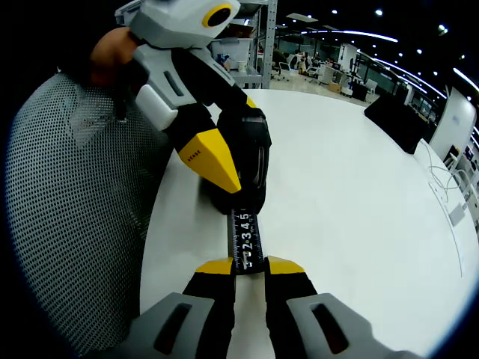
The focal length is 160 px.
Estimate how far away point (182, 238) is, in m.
0.136
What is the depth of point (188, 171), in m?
0.194
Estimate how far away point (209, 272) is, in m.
0.080
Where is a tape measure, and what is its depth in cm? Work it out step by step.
Location: (243, 228)
Endpoints: (230, 243), (260, 238)
Apparent span = √((260 - 230)² + (243 - 238)²) = 30 px
Actual span ≈ 2.4 cm
Depth = focal length · actual span / apparent span = 160 · 2.4 / 30 = 12.8 cm
